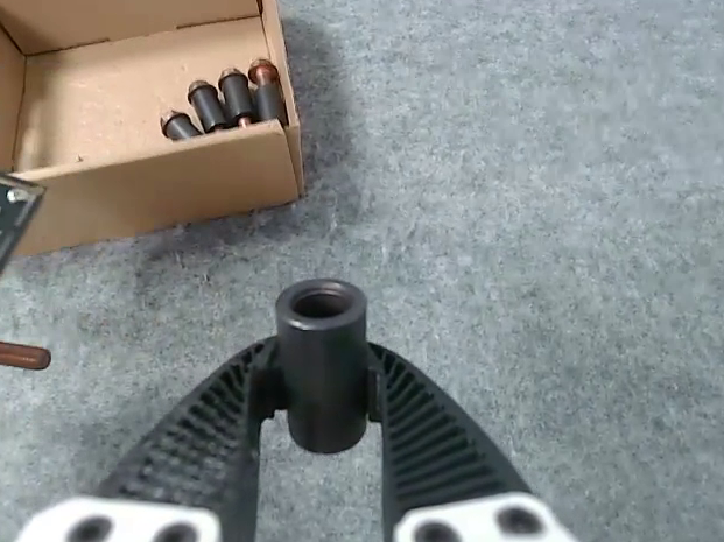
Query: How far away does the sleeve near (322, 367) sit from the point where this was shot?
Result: 11.4 cm
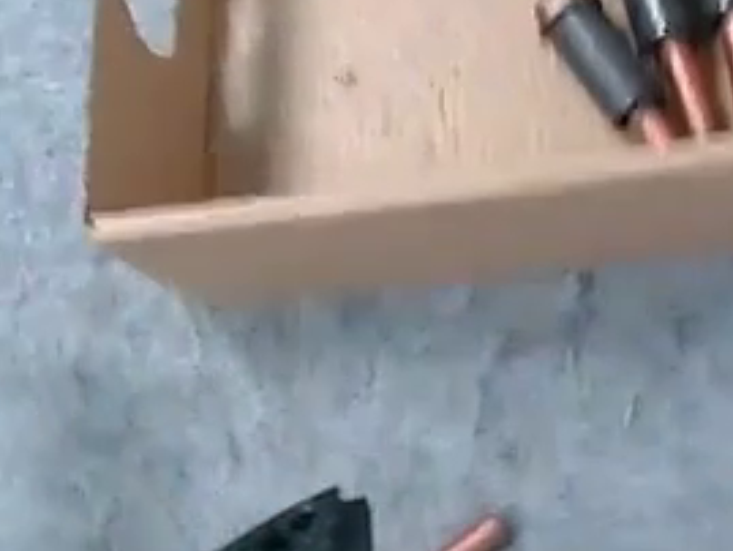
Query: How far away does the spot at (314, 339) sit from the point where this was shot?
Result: 34.6 cm
